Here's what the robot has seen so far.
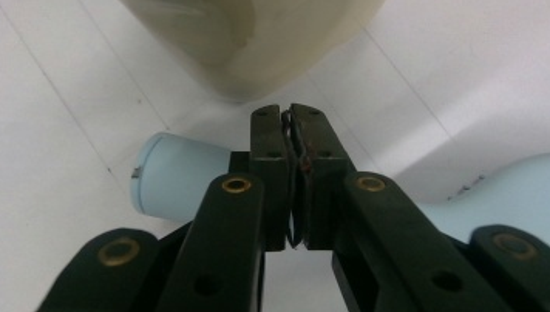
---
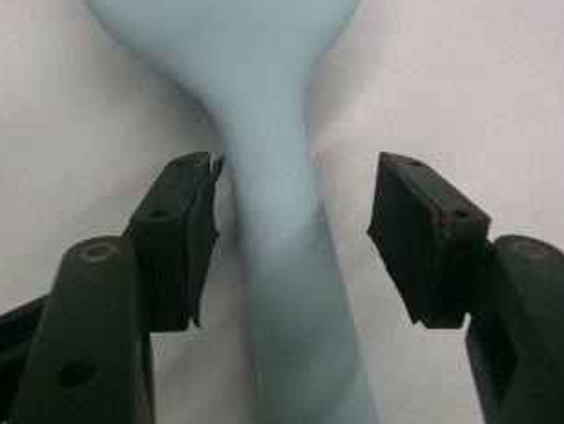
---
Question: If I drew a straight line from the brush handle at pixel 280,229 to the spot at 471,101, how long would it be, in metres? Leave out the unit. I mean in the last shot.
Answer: 0.084

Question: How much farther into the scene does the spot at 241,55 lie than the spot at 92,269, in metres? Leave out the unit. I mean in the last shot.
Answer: 0.025

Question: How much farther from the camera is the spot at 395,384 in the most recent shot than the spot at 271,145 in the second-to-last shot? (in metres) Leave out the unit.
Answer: 0.043

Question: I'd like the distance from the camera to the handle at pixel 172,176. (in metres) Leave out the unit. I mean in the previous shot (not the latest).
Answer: 0.109

